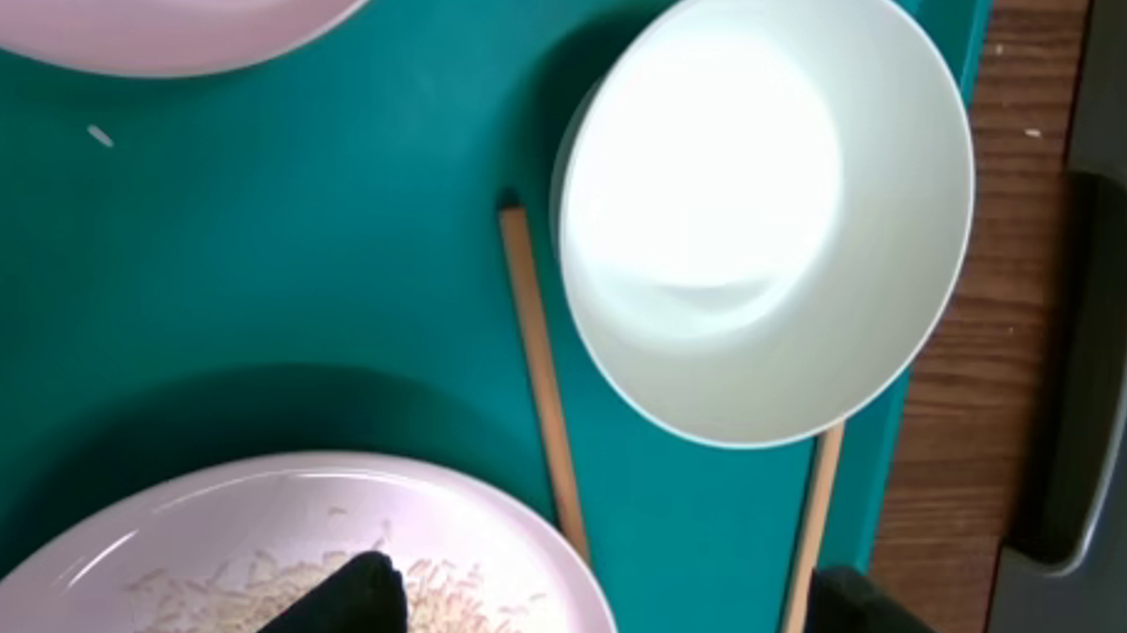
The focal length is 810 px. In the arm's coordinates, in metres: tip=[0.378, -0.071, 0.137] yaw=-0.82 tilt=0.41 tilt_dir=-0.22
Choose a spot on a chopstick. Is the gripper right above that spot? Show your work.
Chopstick: at (830, 472)
Where the gripper would land: (433, 321)
Gap right in the picture ~ 0.133 m
Gap up in the picture ~ -0.063 m
Picture right, in the arm's axes = (cos(yaw), sin(yaw)) = (cos(-0.82), sin(-0.82)) = (0.682, -0.731)
Picture up, in the arm's axes = (-sin(yaw), cos(yaw)) = (0.731, 0.682)
Move = gap right * picture right + gap up * picture up = 0.133 * (0.682, -0.731) + (-0.063) * (0.731, 0.682) = (0.045, -0.140) m
Goal = tip + move = (0.378, -0.071) + (0.045, -0.140) = (0.423, -0.211) m
Distance to move = sqrt(0.045**2 + (-0.140)**2) = 0.147 m
Lined up (within 0.02 m)? 0.147 >= 0.02, so no
